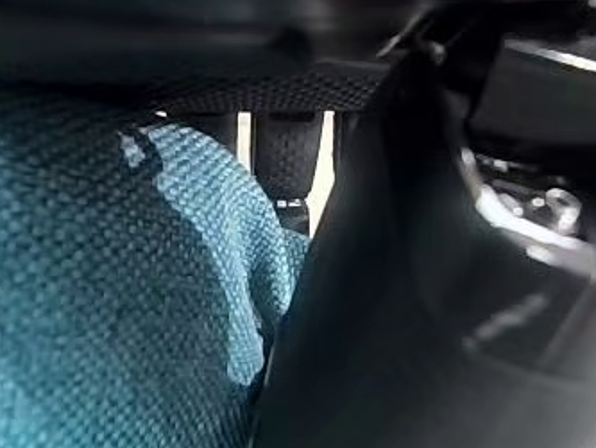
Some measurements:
How far off is the spot at (271, 15) from whoever took this picture? A rough figure will do.

~0.06 meters.

How far off is the spot at (208, 142) from whoever took this picture? A rough figure will do.

~0.09 meters.

How far off is the spot at (67, 280) from whoever took this picture? A rough figure will do.

~0.08 meters.

